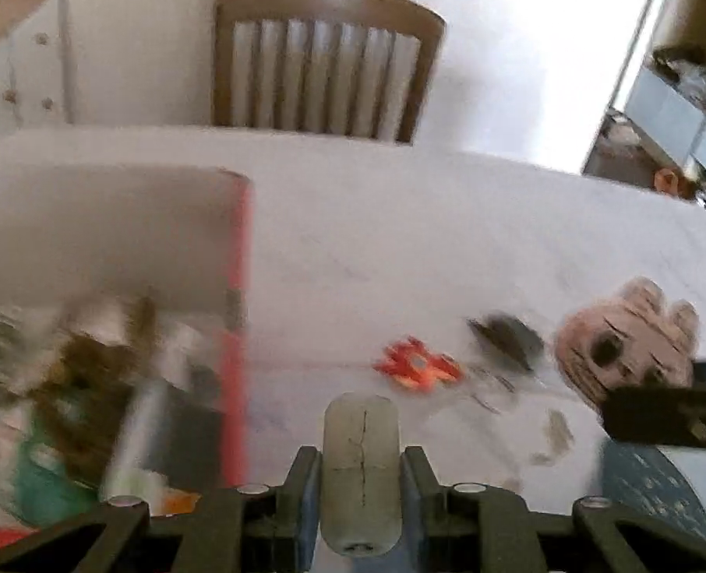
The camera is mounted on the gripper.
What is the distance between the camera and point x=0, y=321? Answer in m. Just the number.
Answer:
0.314
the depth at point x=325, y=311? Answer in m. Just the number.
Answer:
0.404
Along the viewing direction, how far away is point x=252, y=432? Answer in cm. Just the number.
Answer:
32.0
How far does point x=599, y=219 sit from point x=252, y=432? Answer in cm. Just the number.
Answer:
43.1
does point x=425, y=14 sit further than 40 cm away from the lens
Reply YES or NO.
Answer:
YES
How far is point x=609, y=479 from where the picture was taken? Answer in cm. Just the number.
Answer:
33.0
